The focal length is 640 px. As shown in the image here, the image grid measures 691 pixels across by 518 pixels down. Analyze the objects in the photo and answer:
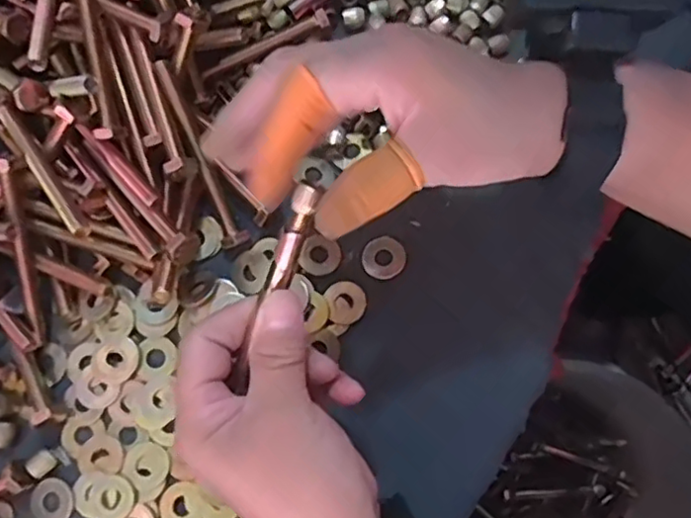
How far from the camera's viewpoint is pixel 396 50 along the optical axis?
247mm

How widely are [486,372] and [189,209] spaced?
0.627ft

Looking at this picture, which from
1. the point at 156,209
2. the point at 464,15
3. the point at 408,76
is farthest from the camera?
the point at 464,15

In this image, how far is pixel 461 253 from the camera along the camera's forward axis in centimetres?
35.2

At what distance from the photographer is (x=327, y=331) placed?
0.355 meters

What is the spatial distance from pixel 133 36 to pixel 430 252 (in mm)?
202

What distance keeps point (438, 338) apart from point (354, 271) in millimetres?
61

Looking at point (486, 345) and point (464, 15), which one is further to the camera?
point (464, 15)

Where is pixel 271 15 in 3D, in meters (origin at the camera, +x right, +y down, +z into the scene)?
(-0.046, -0.153, 0.404)

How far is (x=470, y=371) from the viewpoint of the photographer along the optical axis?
351 mm

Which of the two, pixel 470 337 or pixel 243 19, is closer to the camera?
pixel 470 337

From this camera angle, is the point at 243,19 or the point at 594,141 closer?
the point at 594,141

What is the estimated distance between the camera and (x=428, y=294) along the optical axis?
357 mm

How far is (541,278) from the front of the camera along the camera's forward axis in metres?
0.343

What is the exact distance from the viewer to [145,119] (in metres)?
0.358

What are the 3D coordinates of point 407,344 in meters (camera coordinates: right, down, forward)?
(0.035, 0.048, 0.355)

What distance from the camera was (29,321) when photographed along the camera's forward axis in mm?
365

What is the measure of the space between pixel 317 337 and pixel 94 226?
0.453ft

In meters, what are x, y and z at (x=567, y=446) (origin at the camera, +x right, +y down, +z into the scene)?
(0.244, 0.205, 0.684)

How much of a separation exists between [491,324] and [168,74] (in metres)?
0.222

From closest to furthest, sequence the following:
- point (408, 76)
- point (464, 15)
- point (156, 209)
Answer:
point (408, 76)
point (156, 209)
point (464, 15)

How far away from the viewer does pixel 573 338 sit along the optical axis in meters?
0.812

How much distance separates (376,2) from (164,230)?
0.623 ft
